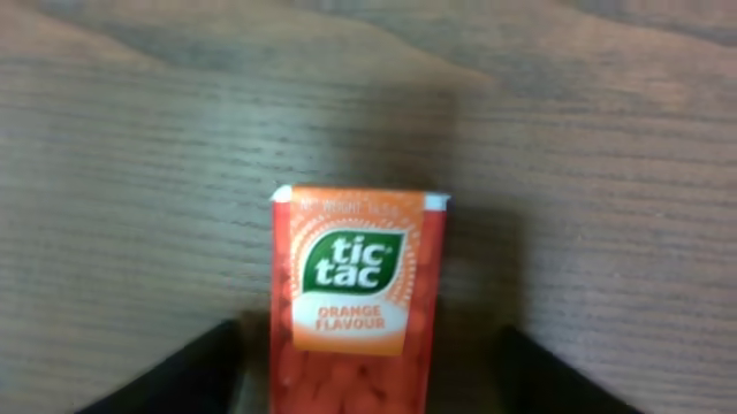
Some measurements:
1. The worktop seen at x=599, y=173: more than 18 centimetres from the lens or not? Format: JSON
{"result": false}
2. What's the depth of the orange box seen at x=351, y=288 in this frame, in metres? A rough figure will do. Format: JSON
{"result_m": 0.07}
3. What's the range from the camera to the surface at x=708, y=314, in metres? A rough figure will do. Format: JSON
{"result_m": 0.10}
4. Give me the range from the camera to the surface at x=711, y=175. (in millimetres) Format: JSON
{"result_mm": 94}
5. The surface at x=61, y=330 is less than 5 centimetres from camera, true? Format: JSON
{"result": false}
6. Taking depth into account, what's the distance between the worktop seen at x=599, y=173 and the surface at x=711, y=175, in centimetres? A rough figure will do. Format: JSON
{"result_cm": 3}
